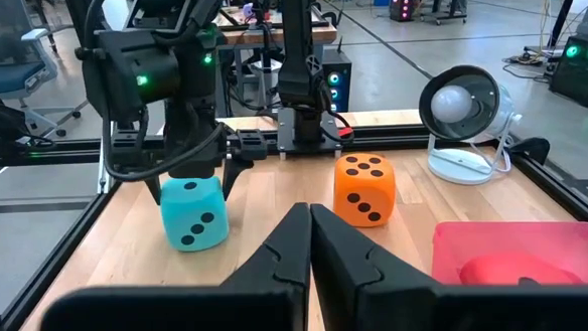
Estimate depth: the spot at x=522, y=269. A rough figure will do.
Relative to the camera, the spot at x=522, y=269 sits at a depth of 31 cm.
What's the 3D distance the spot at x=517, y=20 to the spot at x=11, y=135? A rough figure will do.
Going straight from the spot at x=517, y=20 to the spot at x=11, y=135 covers 657 cm.
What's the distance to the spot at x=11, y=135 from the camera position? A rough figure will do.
Looking through the camera, the spot at x=11, y=135 is about 63 cm away.
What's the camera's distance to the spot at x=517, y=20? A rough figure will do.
The estimated depth of the spot at x=517, y=20 from the camera is 525 cm.
